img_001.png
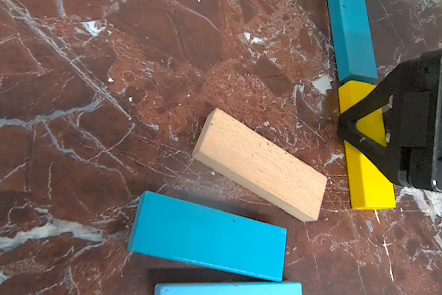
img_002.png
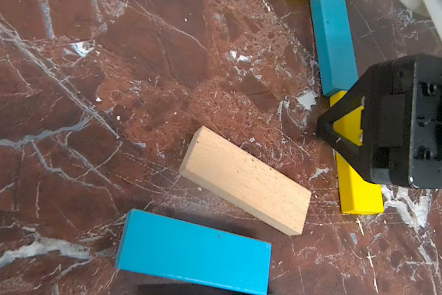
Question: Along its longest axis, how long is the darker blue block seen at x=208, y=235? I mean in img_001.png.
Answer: It's 90mm long.

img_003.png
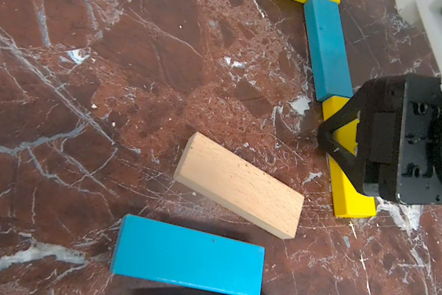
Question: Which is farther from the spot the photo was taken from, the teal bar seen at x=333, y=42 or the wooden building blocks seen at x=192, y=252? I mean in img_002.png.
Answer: The teal bar is further.

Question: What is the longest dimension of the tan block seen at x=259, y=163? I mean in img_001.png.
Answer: 92mm.

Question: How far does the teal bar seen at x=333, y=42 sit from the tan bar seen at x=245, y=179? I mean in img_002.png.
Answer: 147mm or so.

